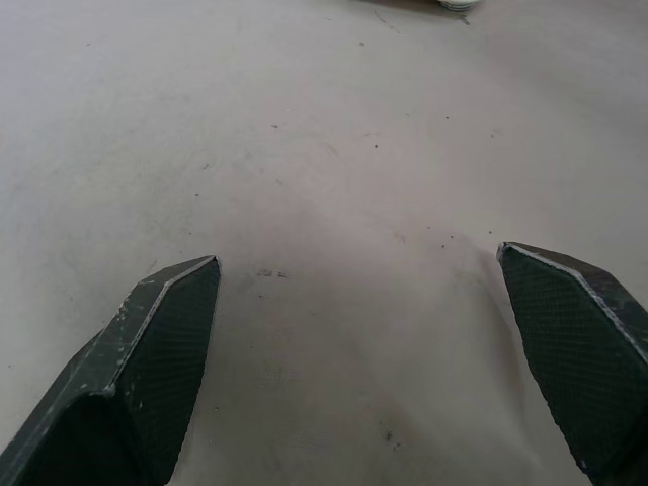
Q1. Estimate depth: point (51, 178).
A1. Roughly 126 mm from the viewpoint.

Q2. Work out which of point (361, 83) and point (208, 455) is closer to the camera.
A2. It looks like point (208, 455) is nearer.

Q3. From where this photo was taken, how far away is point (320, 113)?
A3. It's about 146 mm away.

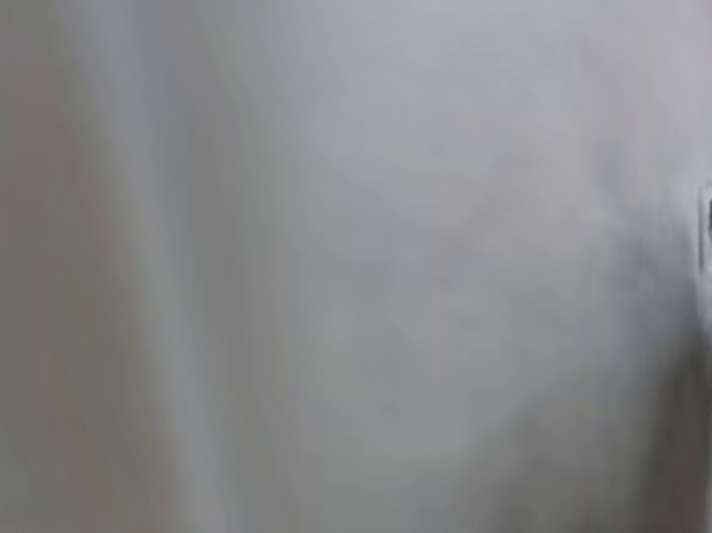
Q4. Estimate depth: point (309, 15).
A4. Roughly 70 mm from the viewpoint.

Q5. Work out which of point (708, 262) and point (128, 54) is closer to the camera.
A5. It looks like point (128, 54) is nearer.

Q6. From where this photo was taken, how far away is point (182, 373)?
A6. It's about 62 mm away.

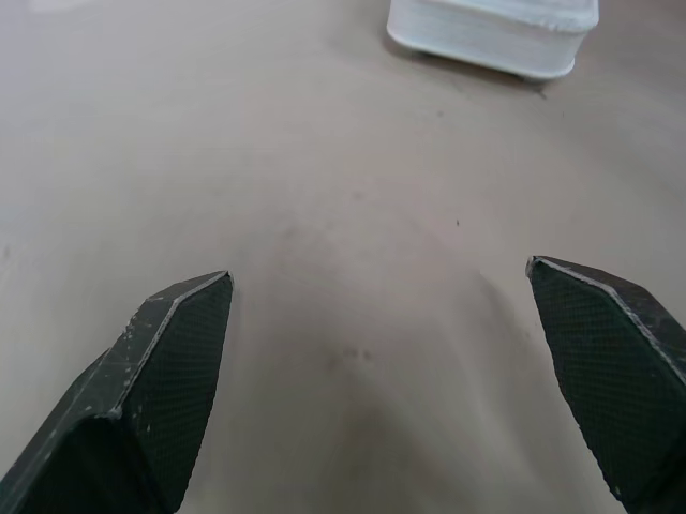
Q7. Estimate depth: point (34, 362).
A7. Roughly 103 mm from the viewpoint.

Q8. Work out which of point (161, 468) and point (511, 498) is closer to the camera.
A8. It looks like point (161, 468) is nearer.

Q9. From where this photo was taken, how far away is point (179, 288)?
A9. It's about 84 mm away.

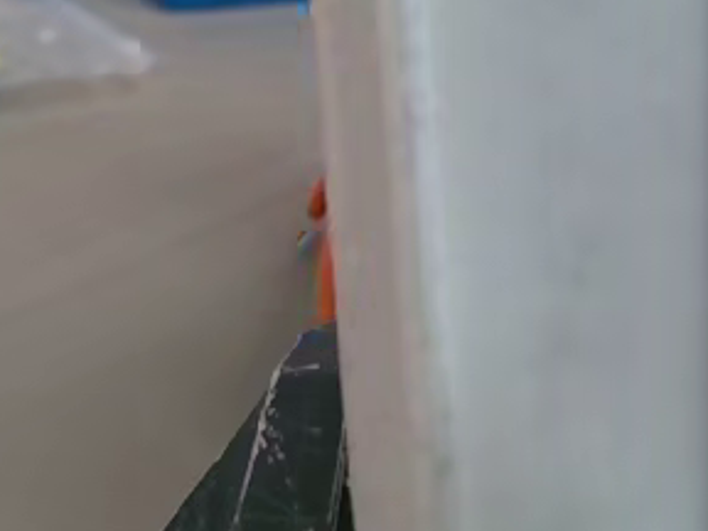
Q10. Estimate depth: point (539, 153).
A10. Roughly 57 mm from the viewpoint.

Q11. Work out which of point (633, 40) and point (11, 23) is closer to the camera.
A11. It looks like point (633, 40) is nearer.

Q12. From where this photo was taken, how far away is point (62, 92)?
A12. It's about 503 mm away.

